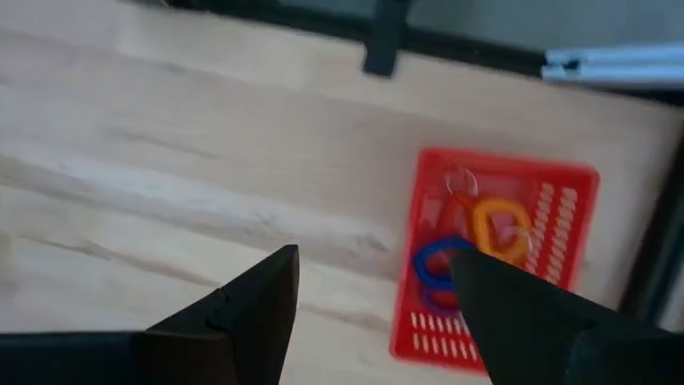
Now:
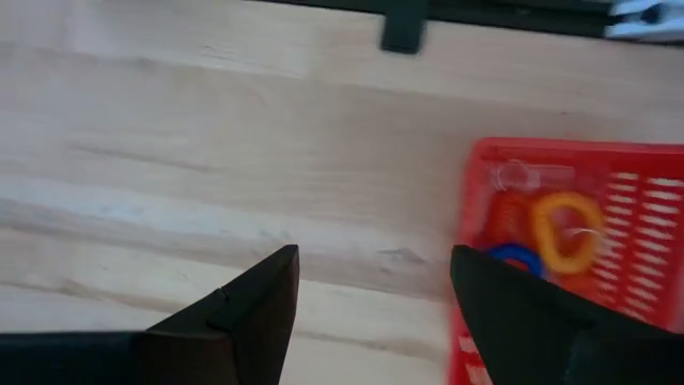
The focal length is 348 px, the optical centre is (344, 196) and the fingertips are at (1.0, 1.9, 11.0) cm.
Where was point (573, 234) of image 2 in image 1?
[507, 234]
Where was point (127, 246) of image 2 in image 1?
[140, 216]
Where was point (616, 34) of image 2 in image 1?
[547, 75]
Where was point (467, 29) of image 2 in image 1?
[432, 62]
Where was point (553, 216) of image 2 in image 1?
[491, 217]
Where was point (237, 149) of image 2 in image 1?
[240, 142]
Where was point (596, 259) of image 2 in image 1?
[526, 257]
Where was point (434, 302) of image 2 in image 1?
[390, 283]
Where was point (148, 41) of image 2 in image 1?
[180, 51]
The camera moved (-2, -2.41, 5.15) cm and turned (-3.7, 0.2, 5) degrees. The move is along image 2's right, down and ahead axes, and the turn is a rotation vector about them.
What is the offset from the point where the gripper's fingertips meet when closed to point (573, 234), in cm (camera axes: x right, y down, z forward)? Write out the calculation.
Match in image 1: (507, 234)
Lens distortion: small
Without the rotation = (507, 234) rotated by (3.7, -0.2, -5) degrees = (507, 197)
Disparity in x = 507 - 573 = -66 px
Pixels from centre = 507 - 344 = 163 px
Depth = (focal length × move right - pixels from centre × move ahead) / disparity = (348 × (-2) - 163 × 5.15) / (-66) = (-696 - 839.45) / (-66) = -1535.45 / (-66) = 23.3 cm
Right of the camera ≈ 15.5 cm
Down from the camera ≈ 2.6 cm
Offset = (right, down, depth) - fingertips = (15.5, 2.6, 23.3) - (1.0, 1.9, 11.0) = (14.5, 0.7, 12.3) cm
Would closing now pinch that exact spot? no
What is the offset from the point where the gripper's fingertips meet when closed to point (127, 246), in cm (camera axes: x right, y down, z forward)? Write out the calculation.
Match in image 1: (140, 216)
Lens distortion: small
Without the rotation = (140, 216) rotated by (3.7, -0.2, -5) degrees = (141, 211)
Disparity in y = 211 - 246 = -35 px
Pixels from centre = 211 - 196 = 15 px
Depth = (focal length × move down - pixels from centre × move ahead) / disparity = (348 × (-2.41) - 15 × 5.15) / (-35) = (-838.68 - 77.25) / (-35) = -915.93 / (-35) = 26.2 cm
Right of the camera ≈ -16.5 cm
Down from the camera ≈ 3.8 cm
Offset = (right, down, depth) - fingertips = (-16.5, 3.8, 26.2) - (1.0, 1.9, 11.0) = (-17.5, 1.9, 15.2) cm
Would closing now pinch that exact spot? no
